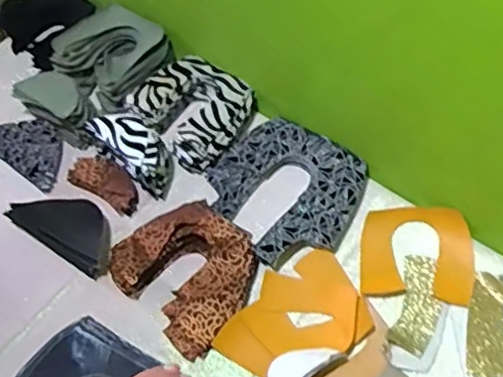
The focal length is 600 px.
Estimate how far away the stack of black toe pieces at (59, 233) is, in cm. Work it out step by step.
Opposite edges: (10, 205), (104, 272)
Physical span ≈ 14.8 cm
Apparent span = √((104 - 10)² + (272 - 205)²) = 115 px
Distance = focal length · physical span / apparent span = 600 · 14.8 / 115 = 77.2 cm
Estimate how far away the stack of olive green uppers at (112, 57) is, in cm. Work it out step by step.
Opposite edges: (80, 92), (158, 24)
Physical span ≈ 15.7 cm
Apparent span = √((158 - 80)² + (92 - 24)²) = 103 px
Distance = focal length · physical span / apparent span = 600 · 15.7 / 103 = 91.5 cm
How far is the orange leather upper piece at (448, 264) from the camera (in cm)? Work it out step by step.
Opposite edges: (360, 256), (474, 256)
Physical span ≈ 13.6 cm
Apparent span = 474 - 360 = 114 px
Distance = focal length · physical span / apparent span = 600 · 13.6 / 114 = 71.6 cm
